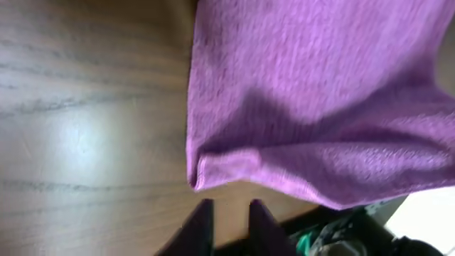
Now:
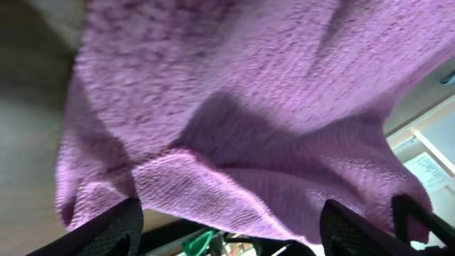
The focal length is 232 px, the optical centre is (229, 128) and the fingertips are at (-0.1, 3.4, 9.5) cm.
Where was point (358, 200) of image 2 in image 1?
[438, 149]
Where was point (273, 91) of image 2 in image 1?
[292, 73]
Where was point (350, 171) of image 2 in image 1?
[413, 124]
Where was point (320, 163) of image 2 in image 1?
[377, 126]
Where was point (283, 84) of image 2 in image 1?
[297, 66]
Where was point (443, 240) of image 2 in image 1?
out of view
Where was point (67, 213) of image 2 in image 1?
[192, 182]
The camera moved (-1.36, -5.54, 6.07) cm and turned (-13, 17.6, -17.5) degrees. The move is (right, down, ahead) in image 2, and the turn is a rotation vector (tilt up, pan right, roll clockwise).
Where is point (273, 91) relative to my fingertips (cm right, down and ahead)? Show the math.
Match in image 1: (292, 73)
Lens distortion: small
With the camera's turn undone = (292, 73) rotated by (13, -17.6, 17.5) degrees = (244, 30)
Parallax in y = 30 - 91 = -61 px
Pixels from centre = 30 - 128 = -98 px
Depth = (focal length * move down - pixels from centre * move ahead) / parallax = (232 * (-5.54) - (-98) * 6.07) / (-61) = (-1285.28 - (-594.86)) / (-61) = -690.42 / (-61) = 11.3 cm
Right of the camera = (x - centre x) * depth / focal length = (273 - 229) * 11.3 / 232 = 2.1 cm
Down from the camera = (y - centre y) * depth / focal length = (91 - 128) * 11.3 / 232 = -1.8 cm
Offset = (right, down, depth) - fingertips = (2.1, -1.8, 11.3) - (-0.1, 3.4, 9.5) = (2.2, -5.2, 1.8) cm
Would the fingertips close on that exact spot? no
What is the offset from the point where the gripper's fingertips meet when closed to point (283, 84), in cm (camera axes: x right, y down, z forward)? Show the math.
Match in image 1: (297, 66)
Lens distortion: small
With the camera's turn undone = (297, 66) rotated by (13, -17.6, 17.5) degrees = (251, 25)
Parallax in y = 25 - 84 = -59 px
Pixels from centre = 25 - 128 = -103 px
Depth = (focal length * move down - pixels from centre * move ahead) / parallax = (232 * (-5.54) - (-103) * 6.07) / (-59) = (-1285.28 - (-625.21)) / (-59) = -660.07 / (-59) = 11.2 cm
Right of the camera = (x - centre x) * depth / focal length = (283 - 229) * 11.2 / 232 = 2.6 cm
Down from the camera = (y - centre y) * depth / focal length = (84 - 128) * 11.2 / 232 = -2.1 cm
Offset = (right, down, depth) - fingertips = (2.6, -2.1, 11.2) - (-0.1, 3.4, 9.5) = (2.7, -5.5, 1.7) cm
Would the fingertips close on that exact spot? no
